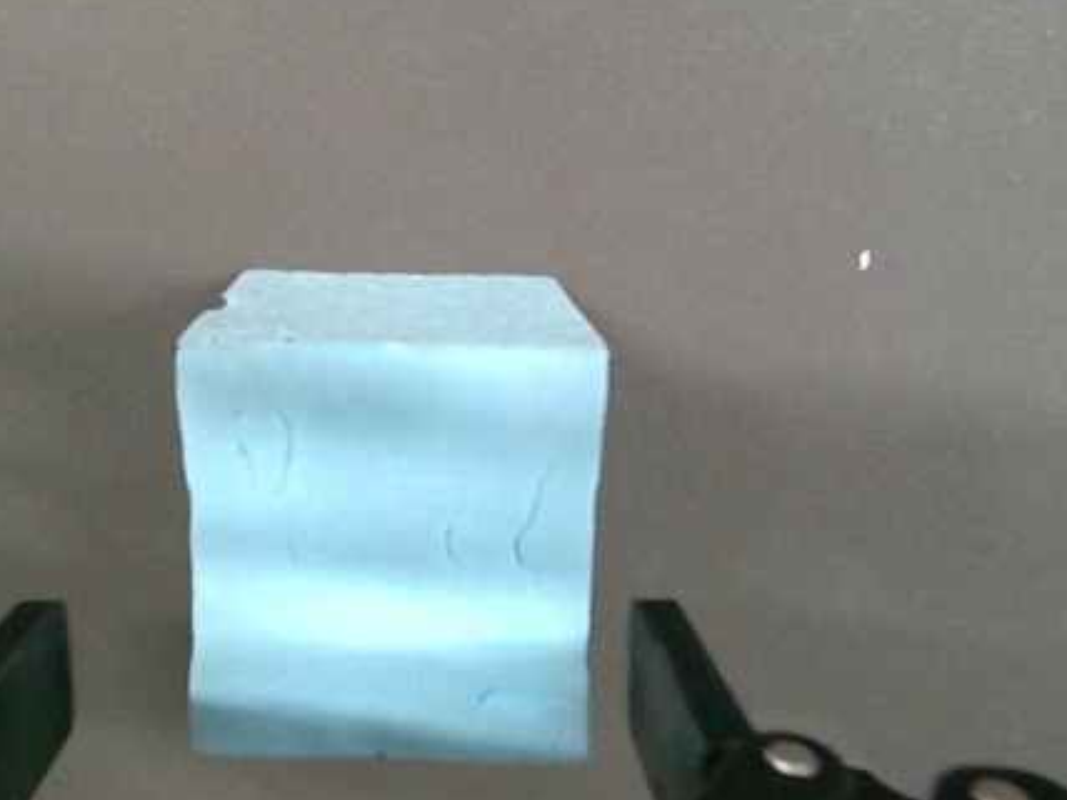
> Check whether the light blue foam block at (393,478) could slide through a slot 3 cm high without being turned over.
No.
